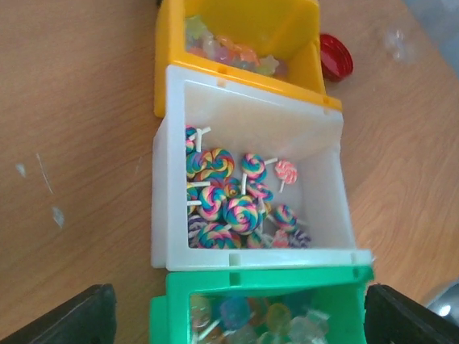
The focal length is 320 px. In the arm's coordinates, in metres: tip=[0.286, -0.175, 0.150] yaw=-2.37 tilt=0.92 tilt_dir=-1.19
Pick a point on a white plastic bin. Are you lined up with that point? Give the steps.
White plastic bin: at (250, 119)
Where the gripper would land if lowered straight down: (181, 311)
Error right in the image ≈ 0.050 m
Error up in the image ≈ 0.136 m
Image right, in the arm's axes = (cos(yaw), sin(yaw)) = (cos(-2.37), sin(-2.37)) = (-0.717, -0.697)
Image up, in the arm's axes = (-sin(yaw), cos(yaw)) = (0.697, -0.717)
Move = error right × image right + error up × image up = 0.050 × (-0.717, -0.697) + 0.136 × (0.697, -0.717) = (0.059, -0.132) m
Target = tip + move = (0.286, -0.175) + (0.059, -0.132) = (0.345, -0.307) m
Distance to move = √(0.059² + (-0.132)²) = 0.145 m
Lined up (within 0.02 m)? 0.145 ≥ 0.02, so no
